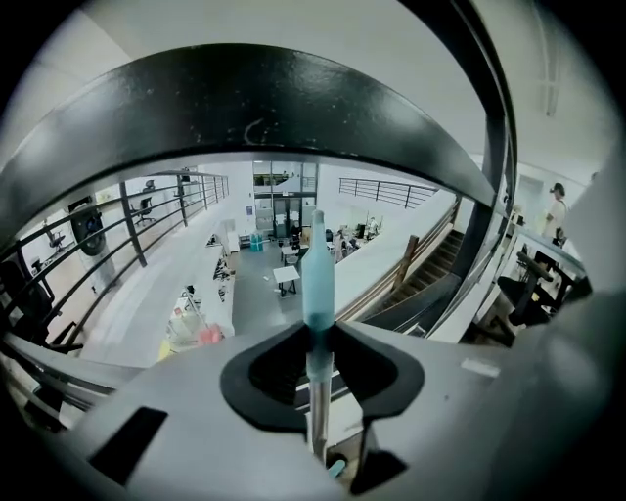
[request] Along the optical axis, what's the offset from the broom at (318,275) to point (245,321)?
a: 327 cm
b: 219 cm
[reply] a
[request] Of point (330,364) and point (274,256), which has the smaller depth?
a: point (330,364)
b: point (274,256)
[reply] a
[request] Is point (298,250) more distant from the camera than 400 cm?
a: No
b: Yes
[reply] b
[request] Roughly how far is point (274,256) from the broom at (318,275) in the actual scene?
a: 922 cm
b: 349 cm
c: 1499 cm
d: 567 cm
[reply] d
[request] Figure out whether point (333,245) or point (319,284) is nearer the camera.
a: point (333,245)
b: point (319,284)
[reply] b
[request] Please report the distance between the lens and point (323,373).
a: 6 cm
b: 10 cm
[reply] b
